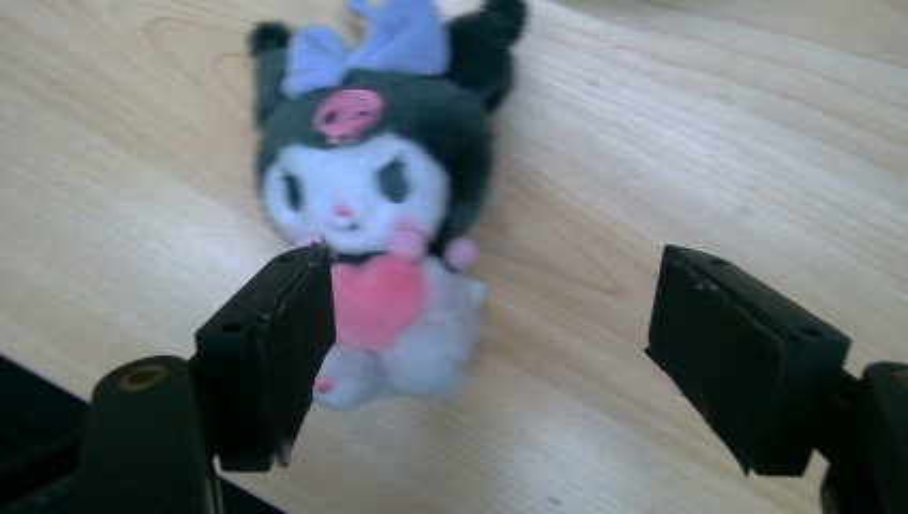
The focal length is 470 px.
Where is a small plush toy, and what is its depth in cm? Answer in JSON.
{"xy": [373, 165], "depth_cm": 12.6}
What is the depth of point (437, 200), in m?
0.130
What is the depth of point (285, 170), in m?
0.132
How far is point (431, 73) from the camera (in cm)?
13.2
